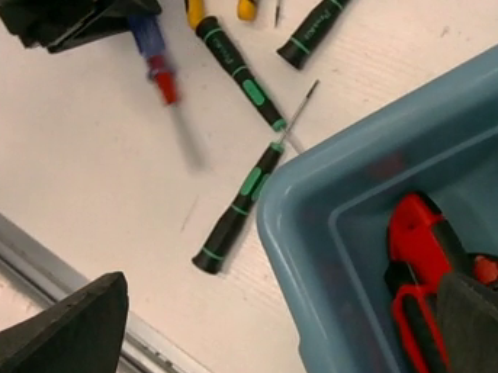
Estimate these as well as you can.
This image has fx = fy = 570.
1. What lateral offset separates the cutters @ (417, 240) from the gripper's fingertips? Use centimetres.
Right 7 cm.
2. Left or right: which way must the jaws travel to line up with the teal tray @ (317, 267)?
Right.
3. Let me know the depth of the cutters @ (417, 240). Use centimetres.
30 cm.
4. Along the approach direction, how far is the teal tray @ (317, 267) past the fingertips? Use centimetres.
8 cm.
